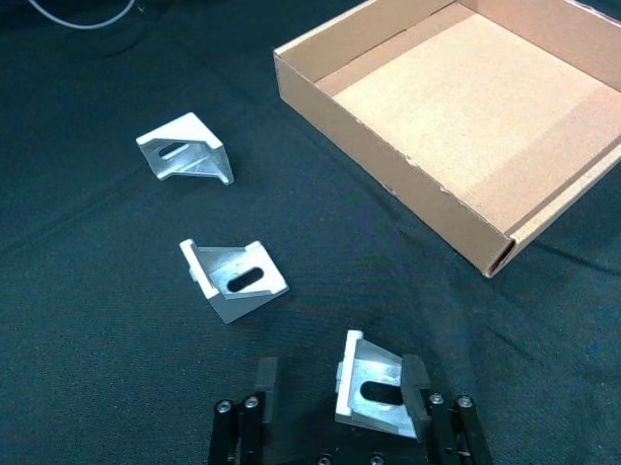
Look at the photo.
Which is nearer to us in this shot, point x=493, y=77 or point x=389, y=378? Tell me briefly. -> That's point x=389, y=378.
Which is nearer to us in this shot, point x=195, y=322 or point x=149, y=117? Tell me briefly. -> That's point x=195, y=322.
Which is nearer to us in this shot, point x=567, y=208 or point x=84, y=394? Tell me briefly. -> That's point x=84, y=394.
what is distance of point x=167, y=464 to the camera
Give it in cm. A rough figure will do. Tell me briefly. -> Looks like 19 centimeters.
